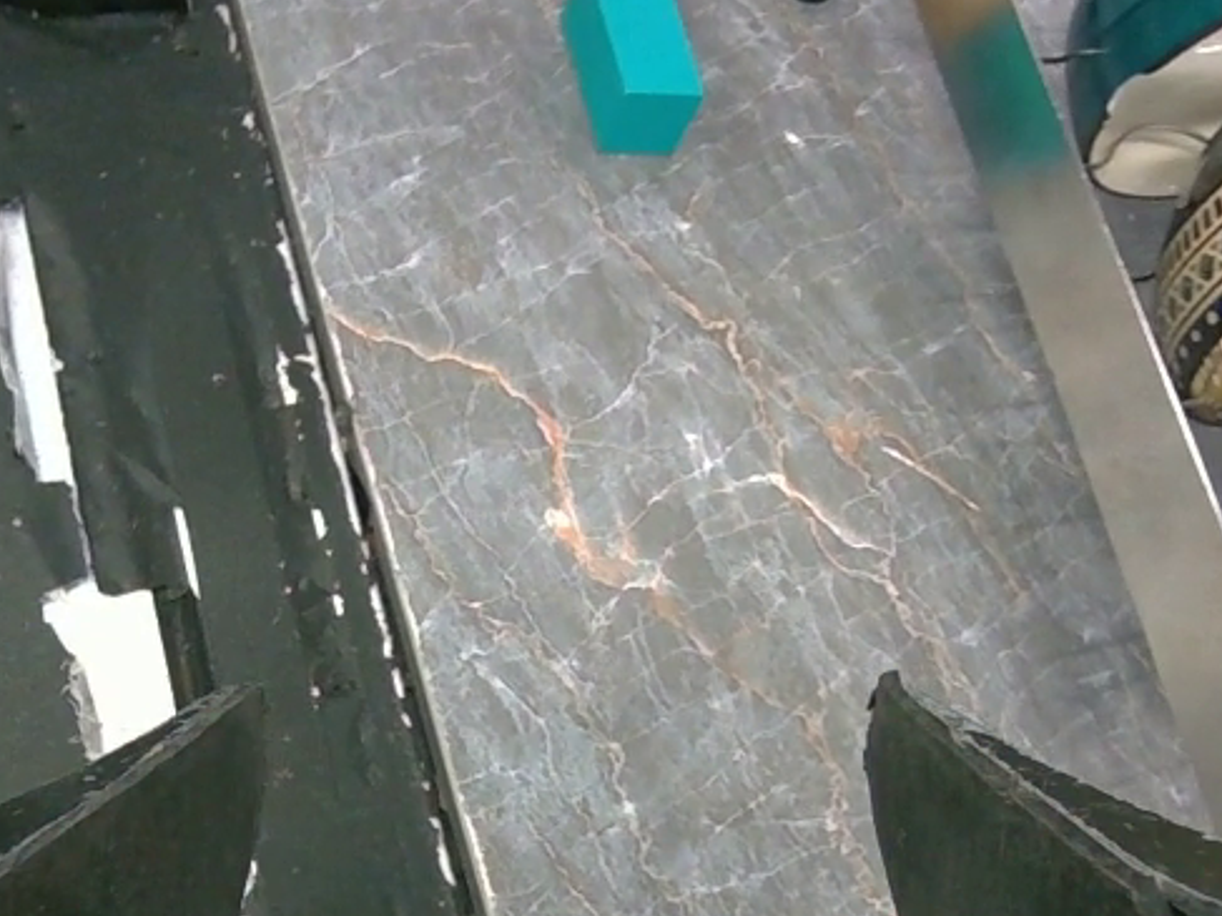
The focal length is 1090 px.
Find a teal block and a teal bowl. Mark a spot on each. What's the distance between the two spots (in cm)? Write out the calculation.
Teal block: at (631, 66), depth: about 29.8 cm
Teal bowl: at (1183, 43), depth: about 25.9 cm
Difference in the image plane: about 13.2 cm
Depth difference = 29.8 - 25.9 = 3.9 cm
Total distance = sqrt(difference in the image plane^2 + depth difference^2) = sqrt(13.2^2 + 3.9^2) = 13.8 cm
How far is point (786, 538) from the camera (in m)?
0.291
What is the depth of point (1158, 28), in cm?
26.6
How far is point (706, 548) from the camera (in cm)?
28.2
